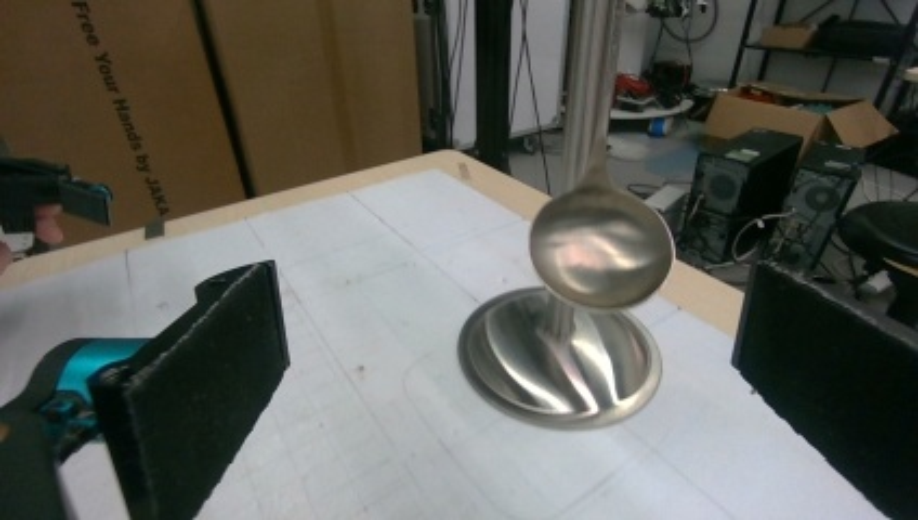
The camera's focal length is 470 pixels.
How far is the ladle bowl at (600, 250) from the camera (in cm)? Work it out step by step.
True size ~ 7.0 cm
Edges: (562, 194), (643, 302)
Size in the image = sqrt((643 - 562)**2 + (302 - 194)**2) = 135 px
Depth = focal length * true size / size in the image = 470 * 7.0 / 135 = 24.4 cm
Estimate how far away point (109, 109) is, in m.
1.480
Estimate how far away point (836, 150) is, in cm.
152.5
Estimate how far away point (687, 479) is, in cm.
25.8
